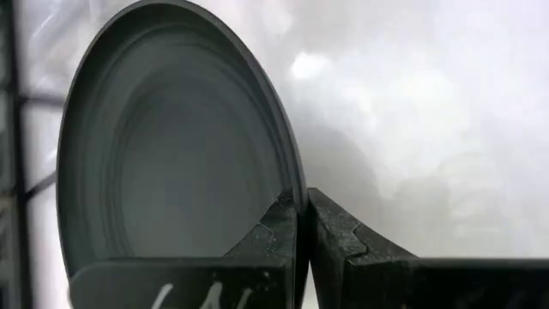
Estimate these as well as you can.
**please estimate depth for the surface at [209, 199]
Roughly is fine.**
about 15 cm

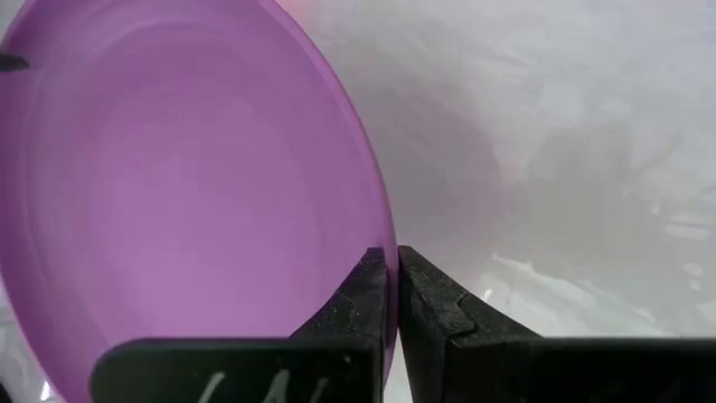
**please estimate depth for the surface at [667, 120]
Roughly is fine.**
about 13 cm

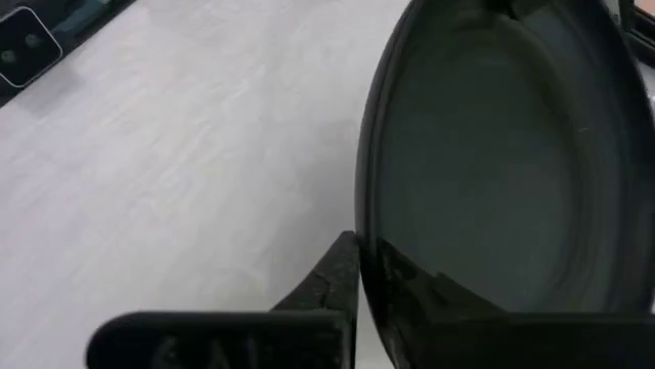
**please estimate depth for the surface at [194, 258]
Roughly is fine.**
about 22 cm

